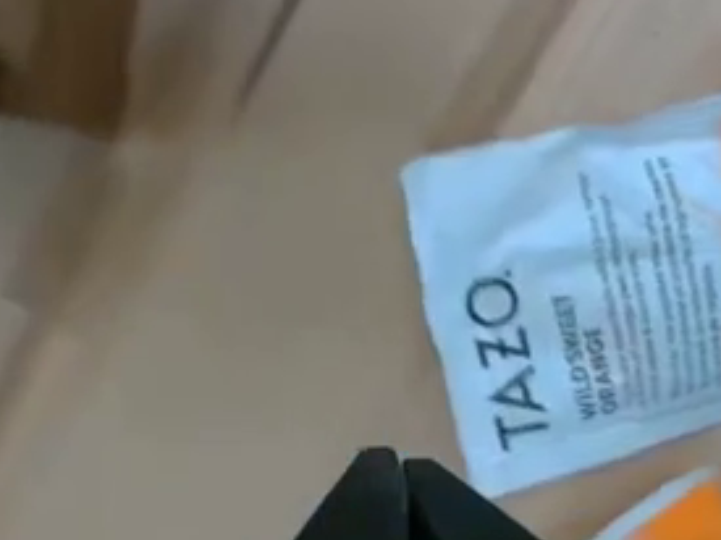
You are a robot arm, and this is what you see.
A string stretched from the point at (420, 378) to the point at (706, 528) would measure 6.9 cm.
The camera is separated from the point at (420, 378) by 16.9 cm.
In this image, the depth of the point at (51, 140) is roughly 15.9 cm.
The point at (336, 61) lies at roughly 16.1 cm from the camera.
